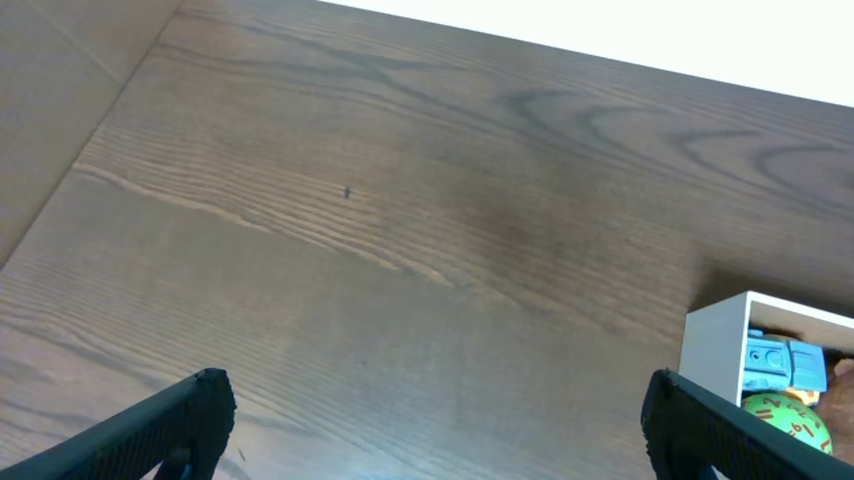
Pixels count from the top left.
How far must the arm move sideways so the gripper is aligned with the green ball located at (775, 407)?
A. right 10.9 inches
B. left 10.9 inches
A. right 10.9 inches
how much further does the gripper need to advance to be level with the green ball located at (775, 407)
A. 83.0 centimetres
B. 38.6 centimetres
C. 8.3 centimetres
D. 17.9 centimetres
D. 17.9 centimetres
